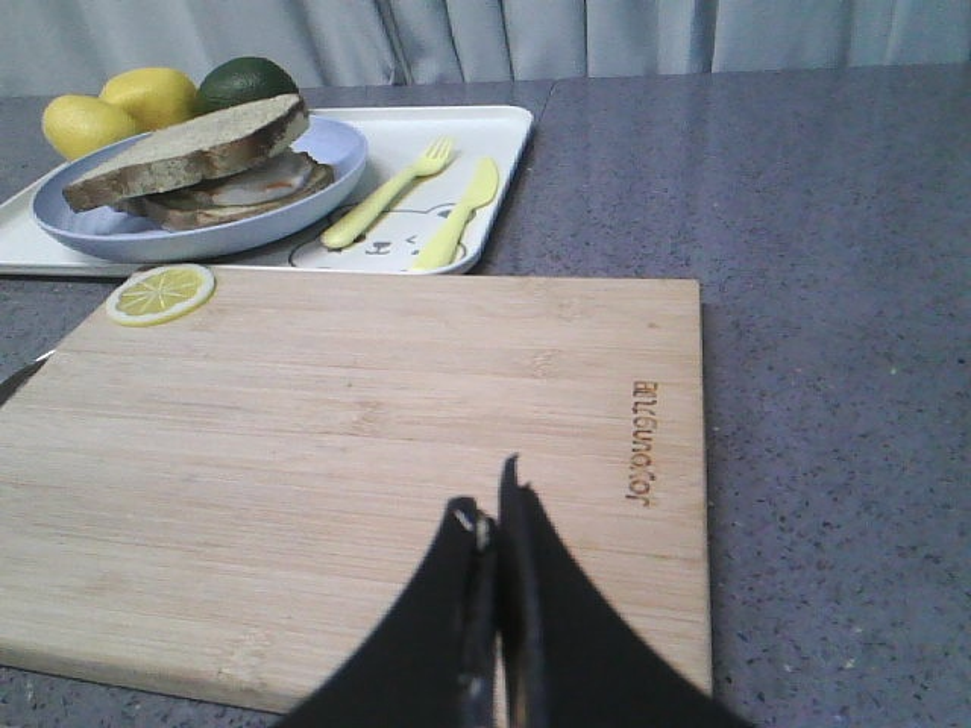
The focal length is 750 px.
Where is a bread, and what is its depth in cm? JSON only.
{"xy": [223, 143], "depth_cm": 44.4}
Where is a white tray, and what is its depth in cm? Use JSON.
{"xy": [493, 132], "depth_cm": 60.7}
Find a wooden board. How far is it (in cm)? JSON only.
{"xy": [231, 476], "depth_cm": 30.7}
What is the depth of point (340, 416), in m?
0.329
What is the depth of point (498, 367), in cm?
34.4
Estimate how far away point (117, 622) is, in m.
0.257
